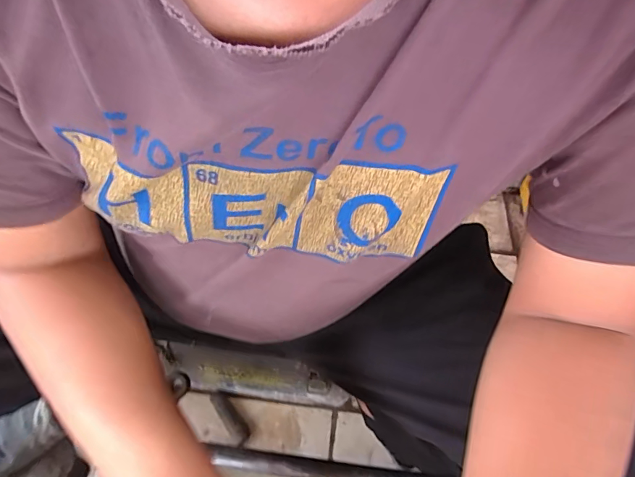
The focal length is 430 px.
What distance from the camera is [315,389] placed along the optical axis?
0.692 meters

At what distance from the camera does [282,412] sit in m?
0.785

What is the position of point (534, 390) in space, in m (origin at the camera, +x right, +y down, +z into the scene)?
(0.138, 0.096, 0.264)

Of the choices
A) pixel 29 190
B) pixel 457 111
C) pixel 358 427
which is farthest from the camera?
pixel 358 427

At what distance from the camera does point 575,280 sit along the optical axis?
0.281 meters

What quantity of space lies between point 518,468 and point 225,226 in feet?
0.764

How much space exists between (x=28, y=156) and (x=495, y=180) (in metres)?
0.286

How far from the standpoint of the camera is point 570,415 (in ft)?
0.789

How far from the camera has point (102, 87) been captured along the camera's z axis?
0.206 metres

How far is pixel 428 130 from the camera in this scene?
0.219 meters

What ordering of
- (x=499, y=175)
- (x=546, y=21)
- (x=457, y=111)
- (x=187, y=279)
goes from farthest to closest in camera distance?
(x=187, y=279), (x=499, y=175), (x=457, y=111), (x=546, y=21)

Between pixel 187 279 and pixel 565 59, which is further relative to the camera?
pixel 187 279

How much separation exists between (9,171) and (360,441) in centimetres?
67.8

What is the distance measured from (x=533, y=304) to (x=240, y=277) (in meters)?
0.223

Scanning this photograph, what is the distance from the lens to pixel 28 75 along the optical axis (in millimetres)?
208

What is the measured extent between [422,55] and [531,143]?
76 mm

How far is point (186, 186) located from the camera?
26.1cm

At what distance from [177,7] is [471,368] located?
327 mm

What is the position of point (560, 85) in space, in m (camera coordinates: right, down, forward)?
(0.112, -0.070, 0.190)

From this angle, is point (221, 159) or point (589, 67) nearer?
point (589, 67)

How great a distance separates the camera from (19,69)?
0.672 feet

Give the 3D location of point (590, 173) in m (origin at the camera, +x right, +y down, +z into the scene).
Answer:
(0.152, -0.036, 0.229)

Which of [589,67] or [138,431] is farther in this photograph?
[138,431]
